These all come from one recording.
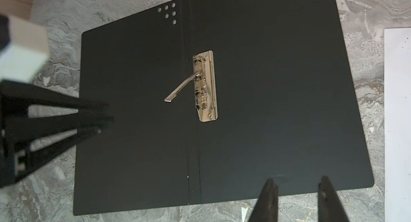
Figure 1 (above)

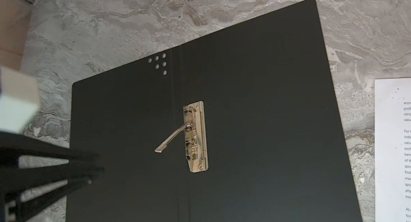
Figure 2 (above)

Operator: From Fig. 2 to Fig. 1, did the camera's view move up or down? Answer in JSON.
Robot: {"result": "down"}
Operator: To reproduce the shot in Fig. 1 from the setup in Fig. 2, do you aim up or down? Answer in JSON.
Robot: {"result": "down"}
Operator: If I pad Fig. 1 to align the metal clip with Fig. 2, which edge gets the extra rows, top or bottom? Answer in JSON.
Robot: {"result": "top"}
